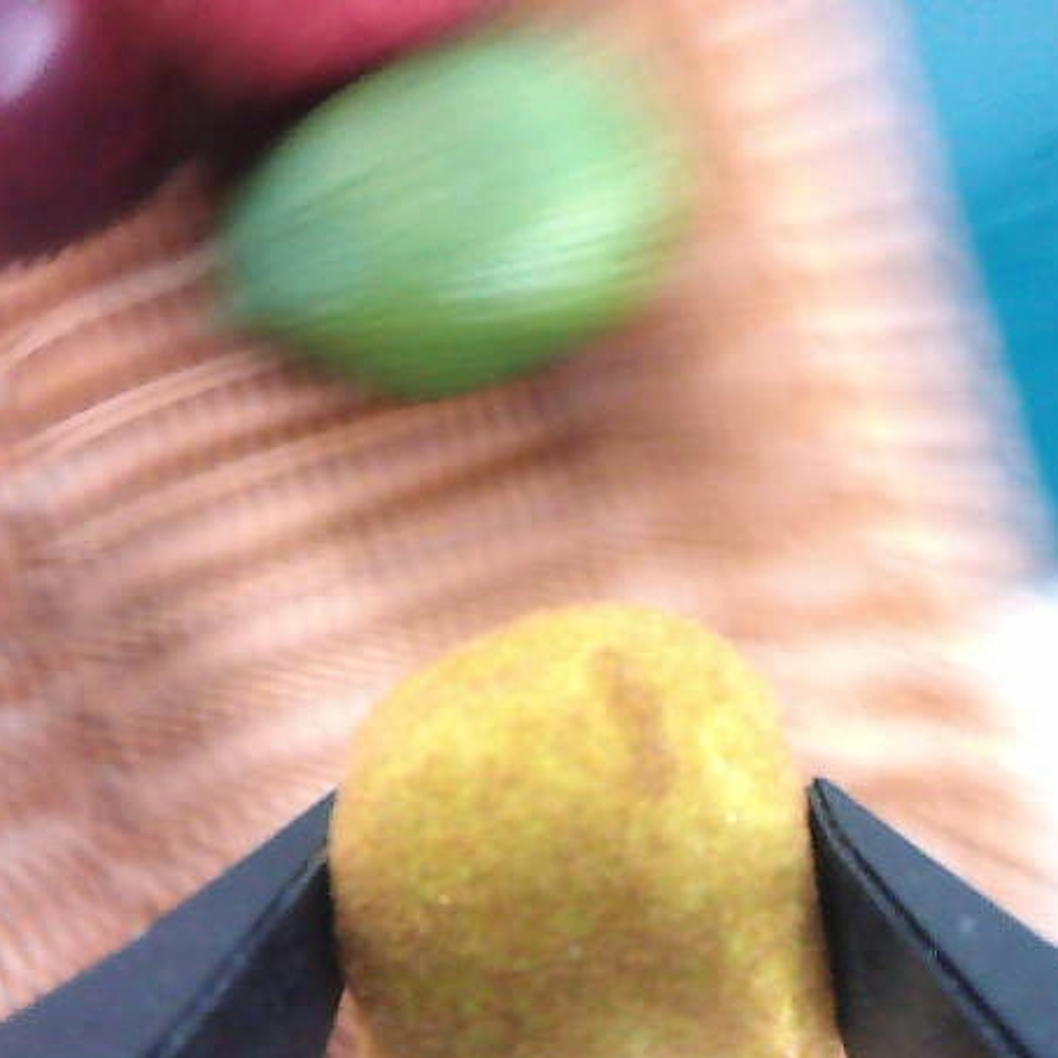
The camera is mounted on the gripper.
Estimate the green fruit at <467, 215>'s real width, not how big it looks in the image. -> 2.1 inches.
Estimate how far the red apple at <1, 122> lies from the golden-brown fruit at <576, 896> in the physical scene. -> 6.0 inches.
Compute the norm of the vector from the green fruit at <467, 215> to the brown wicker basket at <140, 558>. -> 3.9 inches.
